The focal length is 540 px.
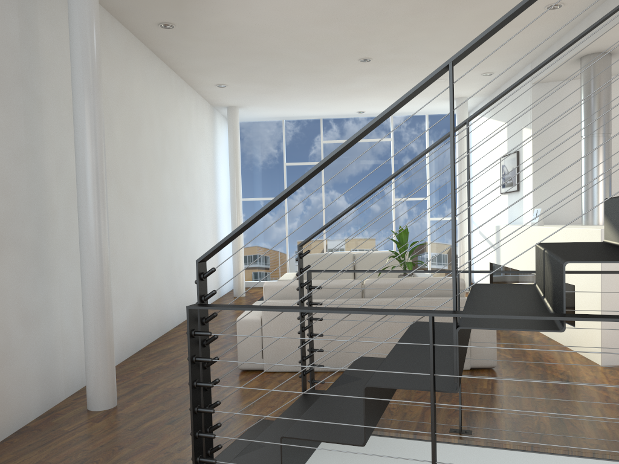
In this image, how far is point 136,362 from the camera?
369cm

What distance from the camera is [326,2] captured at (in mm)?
3589

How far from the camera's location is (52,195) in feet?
9.44

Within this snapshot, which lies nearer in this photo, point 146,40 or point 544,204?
point 146,40

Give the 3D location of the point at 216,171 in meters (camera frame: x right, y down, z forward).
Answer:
(-1.18, -0.95, 6.82)

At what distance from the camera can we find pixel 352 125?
25.3 ft

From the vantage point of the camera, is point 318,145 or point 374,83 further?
point 318,145

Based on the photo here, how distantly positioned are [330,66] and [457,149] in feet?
7.63

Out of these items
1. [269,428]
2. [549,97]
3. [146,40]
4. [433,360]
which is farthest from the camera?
[549,97]

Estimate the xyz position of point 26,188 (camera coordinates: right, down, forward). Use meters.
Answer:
(-1.39, -0.29, 2.64)

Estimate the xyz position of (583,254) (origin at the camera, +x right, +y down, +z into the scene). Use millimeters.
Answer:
(741, 23, 1449)

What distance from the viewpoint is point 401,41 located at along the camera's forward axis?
4.44m

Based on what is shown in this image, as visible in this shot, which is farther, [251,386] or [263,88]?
[263,88]

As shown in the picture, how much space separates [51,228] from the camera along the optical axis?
286cm

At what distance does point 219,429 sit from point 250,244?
18.0 ft

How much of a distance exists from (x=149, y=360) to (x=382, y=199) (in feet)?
15.7

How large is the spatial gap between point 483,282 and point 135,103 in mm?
3988

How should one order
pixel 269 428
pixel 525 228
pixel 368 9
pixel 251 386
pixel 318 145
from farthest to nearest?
pixel 318 145 → pixel 525 228 → pixel 368 9 → pixel 251 386 → pixel 269 428

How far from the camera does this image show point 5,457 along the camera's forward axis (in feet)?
7.27

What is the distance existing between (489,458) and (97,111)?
245 cm

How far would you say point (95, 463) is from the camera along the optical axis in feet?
7.01

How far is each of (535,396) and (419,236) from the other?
5045mm

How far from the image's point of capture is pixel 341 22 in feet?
13.0
